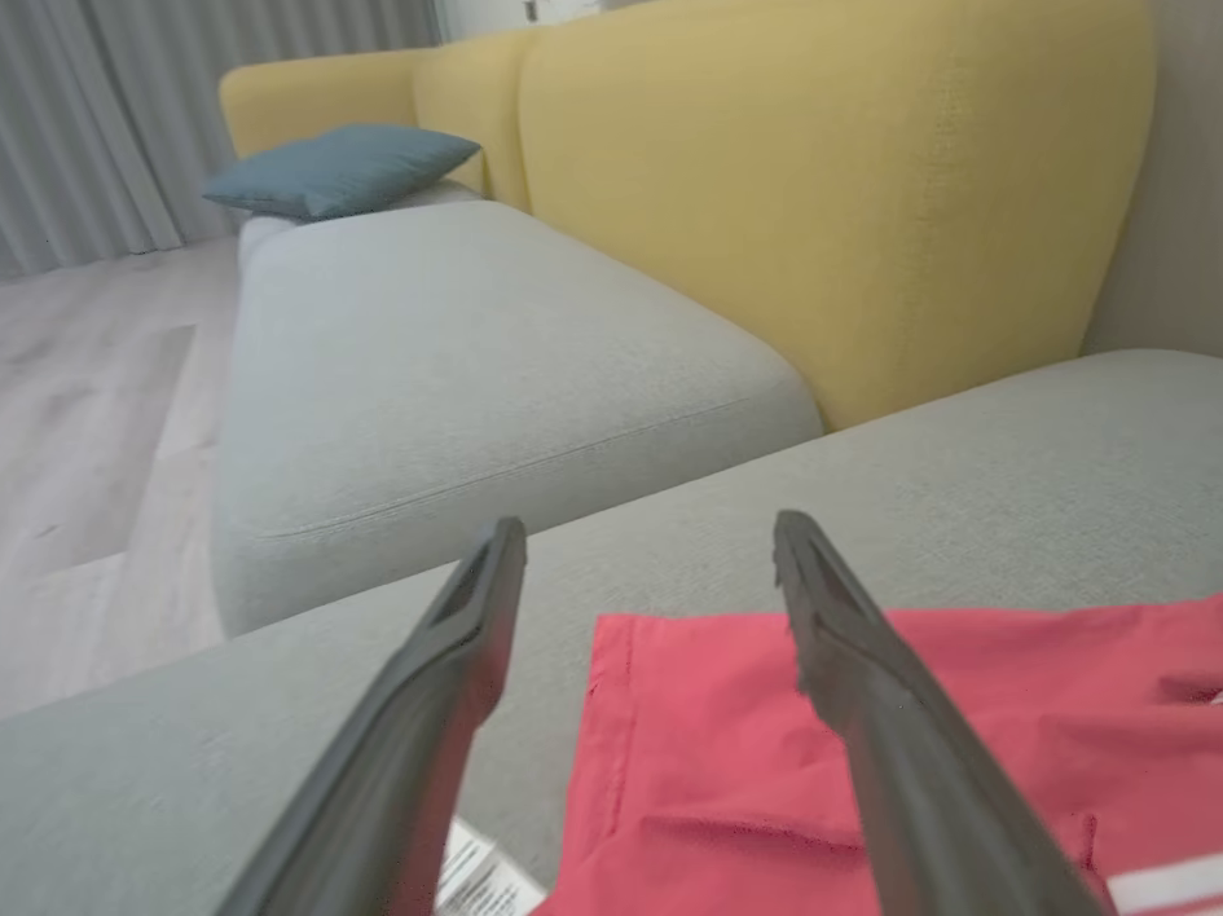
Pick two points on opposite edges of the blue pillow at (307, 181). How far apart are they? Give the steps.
Real size ≈ 59.4 cm
Opposite edges: (221, 203), (468, 141)
Size in pixels = √((468 - 221)² + (203 - 141)²) = 255 px
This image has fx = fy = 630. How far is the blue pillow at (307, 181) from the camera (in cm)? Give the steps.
Depth = focal length · real size / size in pixels = 630 · 59.4 / 255 = 146.8 cm
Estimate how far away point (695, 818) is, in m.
0.194
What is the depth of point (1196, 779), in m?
0.173
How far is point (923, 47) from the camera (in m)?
0.494
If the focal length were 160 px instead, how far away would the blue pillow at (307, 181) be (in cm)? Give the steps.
Depth = focal length · real size / size in pixels = 160 · 59.4 / 255 = 37.3 cm
